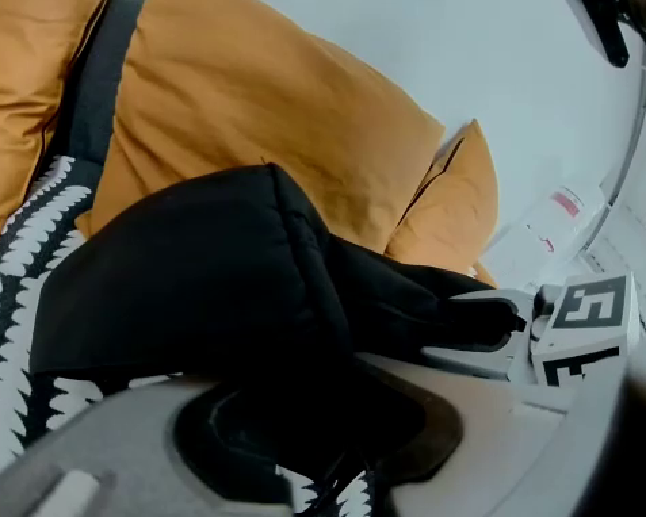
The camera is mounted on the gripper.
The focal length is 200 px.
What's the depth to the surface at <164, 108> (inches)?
Roughly 5.6 inches.
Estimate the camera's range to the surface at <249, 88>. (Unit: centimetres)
That's 16.1 centimetres.
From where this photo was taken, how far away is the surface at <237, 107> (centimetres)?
It's roughly 16.7 centimetres from the lens.
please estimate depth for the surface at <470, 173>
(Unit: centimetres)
44.7 centimetres, roughly.
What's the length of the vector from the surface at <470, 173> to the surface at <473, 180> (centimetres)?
They're about 2.0 centimetres apart.
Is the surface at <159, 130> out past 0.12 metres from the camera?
yes
